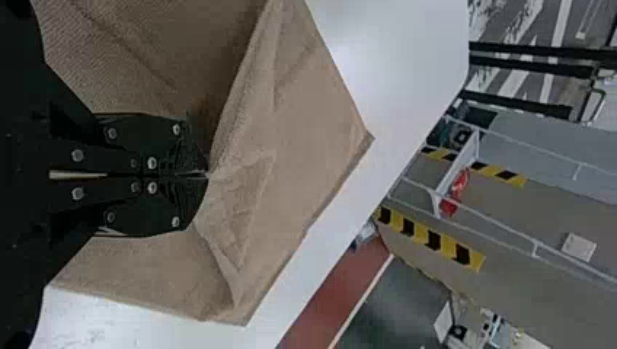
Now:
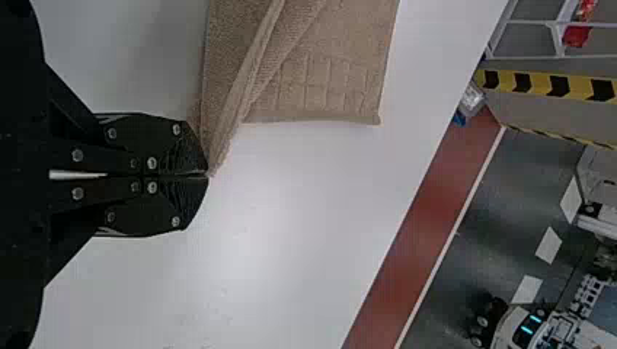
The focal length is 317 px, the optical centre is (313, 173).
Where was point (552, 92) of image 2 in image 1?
[428, 244]
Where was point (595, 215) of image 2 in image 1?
[462, 338]
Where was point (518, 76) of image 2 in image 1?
[405, 221]
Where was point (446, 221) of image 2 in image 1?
[323, 340]
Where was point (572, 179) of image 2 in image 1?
[447, 302]
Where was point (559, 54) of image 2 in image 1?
[436, 214]
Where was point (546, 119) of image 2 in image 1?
[423, 262]
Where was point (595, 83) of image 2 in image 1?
[458, 248]
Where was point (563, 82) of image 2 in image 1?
[437, 239]
